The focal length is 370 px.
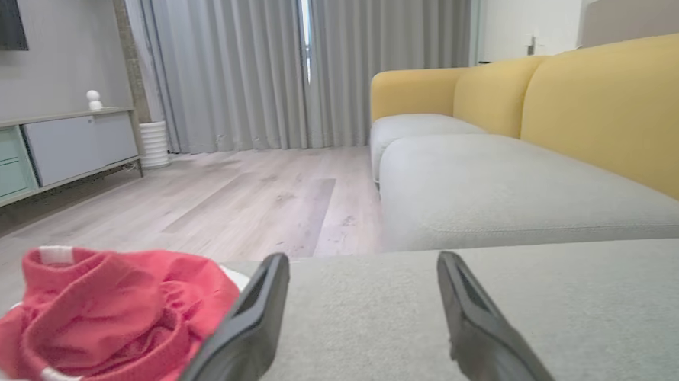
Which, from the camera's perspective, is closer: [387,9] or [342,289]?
[342,289]

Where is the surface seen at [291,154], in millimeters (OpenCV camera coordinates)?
(-419, -315, 3428)

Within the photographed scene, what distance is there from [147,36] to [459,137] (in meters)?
3.31

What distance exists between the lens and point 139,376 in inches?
7.88

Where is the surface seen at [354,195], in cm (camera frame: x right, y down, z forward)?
(8.4, 3.0, 205.4)

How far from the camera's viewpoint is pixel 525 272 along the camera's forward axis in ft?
1.21

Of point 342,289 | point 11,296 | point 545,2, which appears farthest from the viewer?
point 545,2

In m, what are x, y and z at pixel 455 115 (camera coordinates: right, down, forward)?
(0.818, -0.527, 2.666)

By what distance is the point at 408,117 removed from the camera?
2520mm

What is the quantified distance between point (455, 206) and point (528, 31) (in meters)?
2.03

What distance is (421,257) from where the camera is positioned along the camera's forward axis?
438 mm

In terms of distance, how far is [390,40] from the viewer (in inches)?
138.99

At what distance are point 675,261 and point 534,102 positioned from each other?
126.7 centimetres

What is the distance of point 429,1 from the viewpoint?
343.8 centimetres

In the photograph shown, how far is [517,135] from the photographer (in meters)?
1.65

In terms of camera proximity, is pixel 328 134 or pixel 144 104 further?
pixel 328 134

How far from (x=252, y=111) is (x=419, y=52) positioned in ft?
5.45

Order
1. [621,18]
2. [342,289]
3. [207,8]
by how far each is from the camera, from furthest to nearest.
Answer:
[207,8] → [621,18] → [342,289]

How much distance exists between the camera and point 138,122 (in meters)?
2.82

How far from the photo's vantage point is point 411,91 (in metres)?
2.78

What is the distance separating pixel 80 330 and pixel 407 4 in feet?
12.28

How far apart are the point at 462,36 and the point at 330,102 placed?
134.3 centimetres
